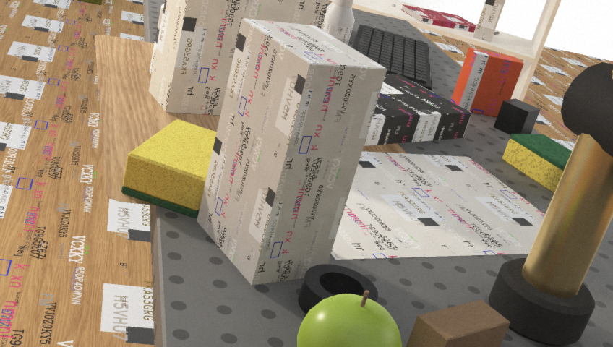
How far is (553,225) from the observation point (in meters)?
0.557

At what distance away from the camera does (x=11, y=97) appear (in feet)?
8.006

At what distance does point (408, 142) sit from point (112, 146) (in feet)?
1.198

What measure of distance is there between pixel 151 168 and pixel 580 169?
1.044 ft

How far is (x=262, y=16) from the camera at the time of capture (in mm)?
799

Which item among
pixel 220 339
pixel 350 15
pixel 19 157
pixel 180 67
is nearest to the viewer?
pixel 220 339

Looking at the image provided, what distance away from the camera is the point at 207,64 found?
0.794 meters

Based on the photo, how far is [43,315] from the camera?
1513 mm

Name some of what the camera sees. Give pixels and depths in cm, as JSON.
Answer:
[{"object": "box", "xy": [287, 148], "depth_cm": 50.0}, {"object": "sponge", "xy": [537, 158], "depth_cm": 89.2}]

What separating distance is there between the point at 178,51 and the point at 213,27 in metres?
0.043

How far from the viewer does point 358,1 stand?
2.040 metres

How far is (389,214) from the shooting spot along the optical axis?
0.709m

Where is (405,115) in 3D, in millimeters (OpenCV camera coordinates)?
(114, -67, 884)

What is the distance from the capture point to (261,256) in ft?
1.746

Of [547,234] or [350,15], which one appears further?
[350,15]

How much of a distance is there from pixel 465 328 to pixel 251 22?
0.249 meters

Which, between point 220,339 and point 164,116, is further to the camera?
point 164,116

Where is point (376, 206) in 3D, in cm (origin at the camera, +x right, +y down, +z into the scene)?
(6.6, 3.1, 71.8)
